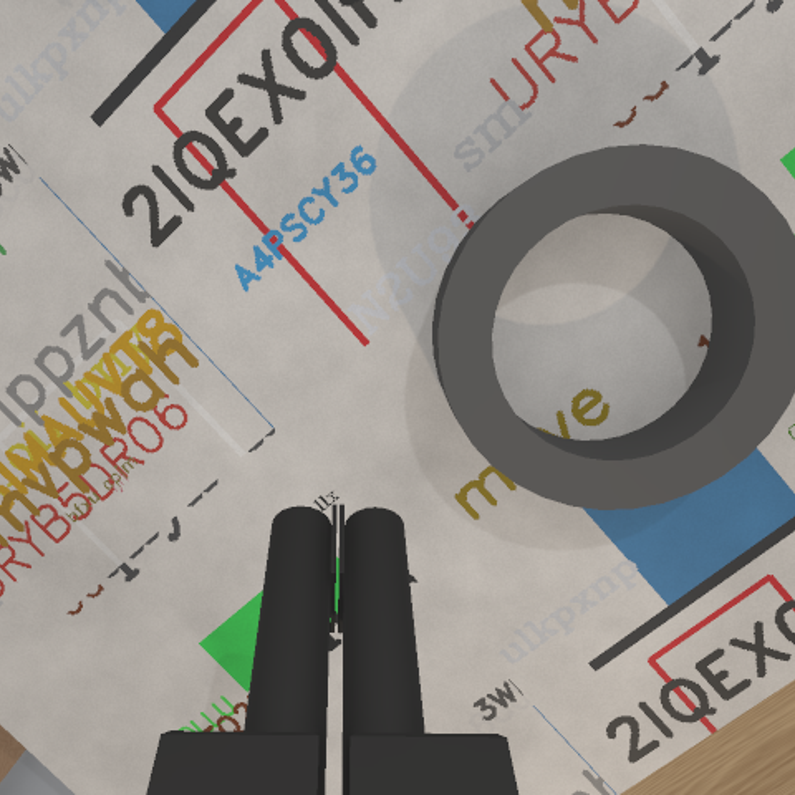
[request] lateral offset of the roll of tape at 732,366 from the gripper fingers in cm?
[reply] 12.1 centimeters to the right
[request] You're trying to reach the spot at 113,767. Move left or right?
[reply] left
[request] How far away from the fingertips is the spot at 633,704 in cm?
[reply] 16.7 centimeters
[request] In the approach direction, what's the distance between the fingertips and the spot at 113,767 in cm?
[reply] 2.2 centimeters
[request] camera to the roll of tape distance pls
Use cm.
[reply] 18.6 centimeters
